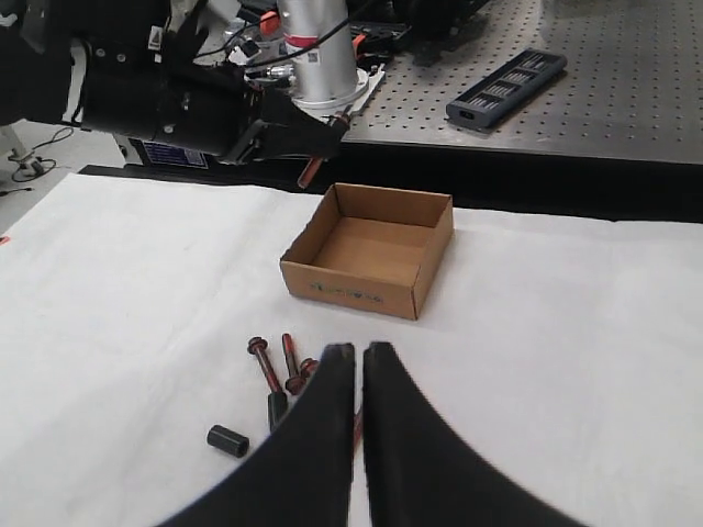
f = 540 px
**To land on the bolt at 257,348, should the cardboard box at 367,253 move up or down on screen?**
down

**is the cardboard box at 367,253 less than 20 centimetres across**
yep

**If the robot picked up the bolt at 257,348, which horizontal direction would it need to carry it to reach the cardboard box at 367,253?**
right

